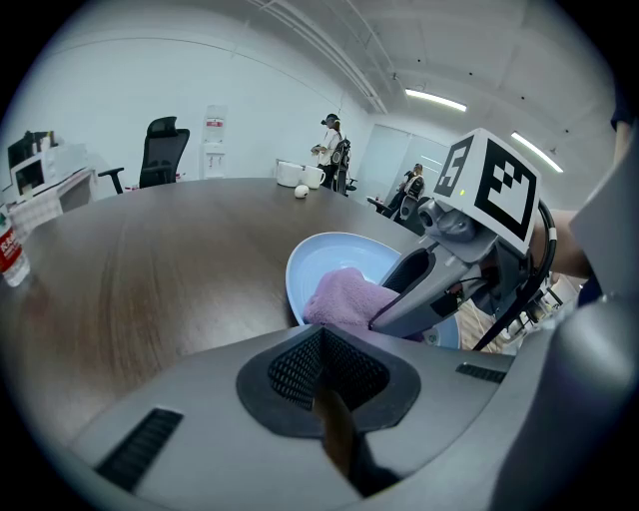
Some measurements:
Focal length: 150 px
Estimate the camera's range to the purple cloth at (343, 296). 5.2 in.
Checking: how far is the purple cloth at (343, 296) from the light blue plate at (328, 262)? 4.2 in.
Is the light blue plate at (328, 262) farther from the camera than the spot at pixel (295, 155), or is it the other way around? The spot at pixel (295, 155).
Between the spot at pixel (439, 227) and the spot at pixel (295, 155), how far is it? 135.4 in.
